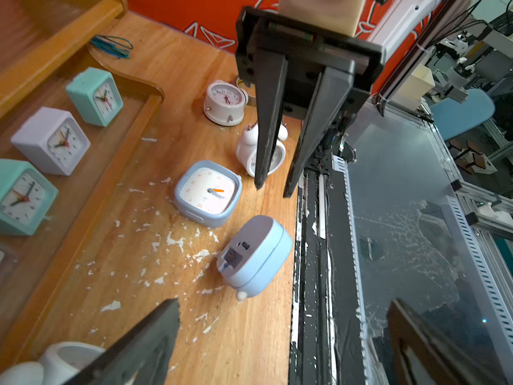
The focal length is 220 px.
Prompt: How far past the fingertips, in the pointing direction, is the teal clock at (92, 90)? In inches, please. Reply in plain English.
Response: The teal clock at (92, 90) lies ahead of the gripper tips, along the gripper axis, by 10.8 in.

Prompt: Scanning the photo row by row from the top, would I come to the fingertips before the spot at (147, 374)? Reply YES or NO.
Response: YES.

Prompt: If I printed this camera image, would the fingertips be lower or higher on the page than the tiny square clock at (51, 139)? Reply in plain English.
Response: The fingertips are lower in the camera image.

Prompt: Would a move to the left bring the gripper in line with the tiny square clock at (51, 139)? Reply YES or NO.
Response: YES

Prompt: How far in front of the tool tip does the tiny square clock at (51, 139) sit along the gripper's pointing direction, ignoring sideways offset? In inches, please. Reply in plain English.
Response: In the gripper's forward direction, the gap from the tips to the tiny square clock at (51, 139) measures 7.6 in.

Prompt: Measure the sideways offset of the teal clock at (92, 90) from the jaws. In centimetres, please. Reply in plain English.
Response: The lateral move that lines the hand up with the teal clock at (92, 90) is 27.2 cm to the left.

